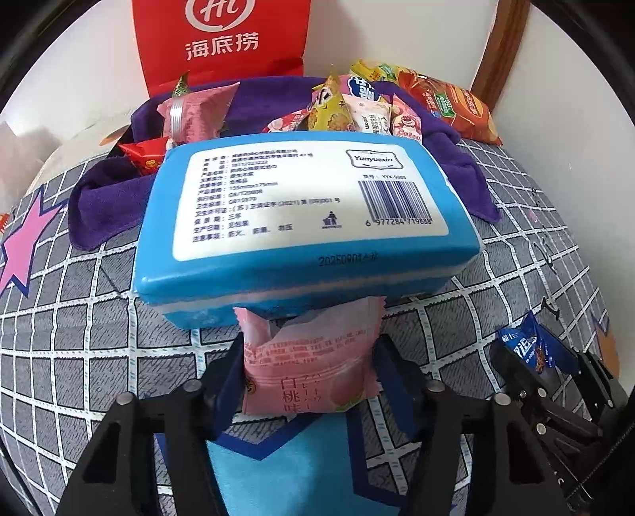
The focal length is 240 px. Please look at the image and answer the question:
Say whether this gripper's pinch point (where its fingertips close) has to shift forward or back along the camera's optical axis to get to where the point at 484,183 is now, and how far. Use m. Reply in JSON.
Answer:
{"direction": "forward", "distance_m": 0.042}

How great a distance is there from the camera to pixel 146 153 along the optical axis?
12.0 cm

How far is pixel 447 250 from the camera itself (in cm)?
9.4

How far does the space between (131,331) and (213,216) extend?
92 millimetres

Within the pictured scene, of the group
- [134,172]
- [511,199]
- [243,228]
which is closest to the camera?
[243,228]

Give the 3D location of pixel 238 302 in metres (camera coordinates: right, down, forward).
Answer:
(-0.030, 0.011, 0.095)

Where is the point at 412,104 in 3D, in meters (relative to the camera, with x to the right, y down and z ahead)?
(0.121, -0.209, 0.226)

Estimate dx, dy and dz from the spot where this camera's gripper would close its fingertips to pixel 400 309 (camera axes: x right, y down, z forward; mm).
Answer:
(50, -16, 2)

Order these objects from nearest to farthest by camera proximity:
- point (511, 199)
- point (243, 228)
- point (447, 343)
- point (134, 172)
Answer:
point (243, 228) < point (447, 343) < point (134, 172) < point (511, 199)

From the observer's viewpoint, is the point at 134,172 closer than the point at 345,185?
No

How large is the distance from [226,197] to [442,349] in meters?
0.14

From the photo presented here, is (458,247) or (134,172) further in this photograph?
(134,172)

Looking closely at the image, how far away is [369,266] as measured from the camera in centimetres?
9.2

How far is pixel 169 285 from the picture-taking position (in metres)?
0.08

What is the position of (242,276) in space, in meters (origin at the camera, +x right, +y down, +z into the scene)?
(-0.025, 0.000, 0.082)

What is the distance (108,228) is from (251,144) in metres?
0.13

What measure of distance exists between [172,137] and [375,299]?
0.609 feet

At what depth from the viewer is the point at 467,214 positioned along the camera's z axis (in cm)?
10.4

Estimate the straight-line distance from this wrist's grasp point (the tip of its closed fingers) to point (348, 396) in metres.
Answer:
0.04

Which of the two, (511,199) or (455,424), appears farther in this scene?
(511,199)

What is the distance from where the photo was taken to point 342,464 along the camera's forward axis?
0.09 meters

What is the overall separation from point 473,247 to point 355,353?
0.243ft

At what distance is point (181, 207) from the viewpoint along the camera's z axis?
85 mm

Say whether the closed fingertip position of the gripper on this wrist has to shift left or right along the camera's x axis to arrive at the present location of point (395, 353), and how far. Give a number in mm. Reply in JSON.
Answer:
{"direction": "right", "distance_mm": 34}

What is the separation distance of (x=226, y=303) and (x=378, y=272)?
63 mm

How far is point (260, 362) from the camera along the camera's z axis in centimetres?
9.2

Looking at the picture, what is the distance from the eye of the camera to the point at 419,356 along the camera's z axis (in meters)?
0.12
